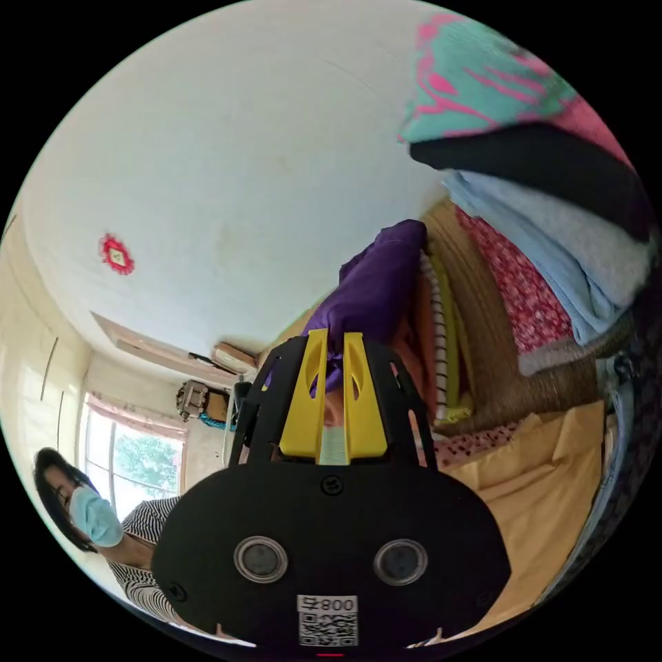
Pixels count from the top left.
Please tell me the depth of the spot at pixel column 267, row 293 as seen from the camera. (in m)
0.721
Depth of the spot at pixel column 440, row 358 from the viewer, in m?
0.265
Which of these two is further from the camera: the spot at pixel column 453, row 191, the spot at pixel column 307, row 195?
spot at pixel column 307, row 195
Could you estimate how far the spot at pixel column 447, row 385 is from the camera, in m?
0.255
